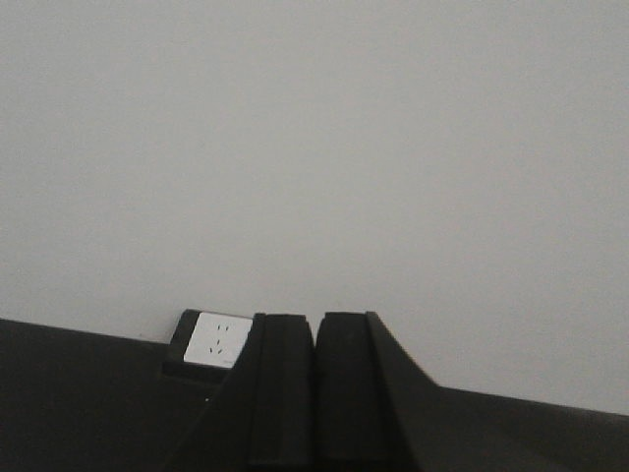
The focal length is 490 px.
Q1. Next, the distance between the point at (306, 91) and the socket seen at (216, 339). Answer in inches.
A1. 15.9

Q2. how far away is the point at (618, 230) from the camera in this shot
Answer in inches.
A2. 29.0

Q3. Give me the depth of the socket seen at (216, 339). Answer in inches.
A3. 29.7

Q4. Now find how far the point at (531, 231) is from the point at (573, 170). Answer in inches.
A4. 4.3

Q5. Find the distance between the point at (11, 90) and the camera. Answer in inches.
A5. 30.0

